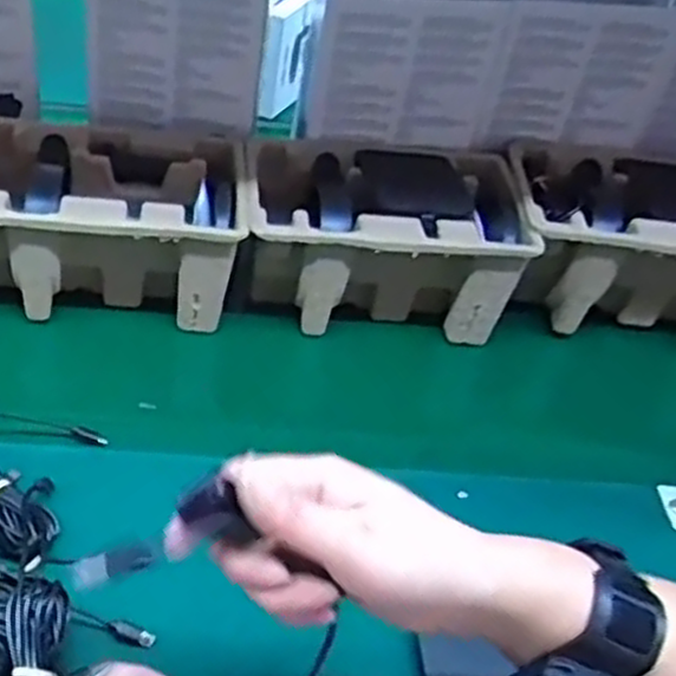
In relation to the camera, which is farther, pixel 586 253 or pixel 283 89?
pixel 283 89

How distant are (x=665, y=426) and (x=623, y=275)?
16.4 cm

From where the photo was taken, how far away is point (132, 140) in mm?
711

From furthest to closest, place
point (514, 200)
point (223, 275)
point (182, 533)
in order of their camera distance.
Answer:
point (514, 200) → point (223, 275) → point (182, 533)

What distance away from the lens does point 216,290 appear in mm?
678

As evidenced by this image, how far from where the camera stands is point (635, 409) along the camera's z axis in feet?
2.665

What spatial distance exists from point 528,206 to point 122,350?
1.147 feet

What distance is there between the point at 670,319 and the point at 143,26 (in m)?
0.533

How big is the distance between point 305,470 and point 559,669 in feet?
0.441

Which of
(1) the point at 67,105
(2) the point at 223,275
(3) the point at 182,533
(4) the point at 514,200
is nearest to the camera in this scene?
(3) the point at 182,533

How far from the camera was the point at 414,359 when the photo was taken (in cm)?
77.4

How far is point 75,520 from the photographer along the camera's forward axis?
526 millimetres

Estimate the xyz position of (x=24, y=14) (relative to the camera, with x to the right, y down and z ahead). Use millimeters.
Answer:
(-276, -284, 740)

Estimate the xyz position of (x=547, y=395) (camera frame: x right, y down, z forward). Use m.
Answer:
(0.184, 0.053, 0.812)

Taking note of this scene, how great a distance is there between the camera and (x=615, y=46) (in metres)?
0.762

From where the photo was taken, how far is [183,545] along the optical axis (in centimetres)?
34.3

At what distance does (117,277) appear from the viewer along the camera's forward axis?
69.2cm

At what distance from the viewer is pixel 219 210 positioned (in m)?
0.677

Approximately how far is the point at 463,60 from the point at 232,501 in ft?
1.702

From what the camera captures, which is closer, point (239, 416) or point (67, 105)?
point (239, 416)

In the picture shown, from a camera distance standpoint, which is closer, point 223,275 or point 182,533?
point 182,533

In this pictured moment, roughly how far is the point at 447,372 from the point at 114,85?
387 mm

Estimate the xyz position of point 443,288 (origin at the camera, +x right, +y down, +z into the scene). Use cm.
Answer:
(8.5, -4.0, 74.8)
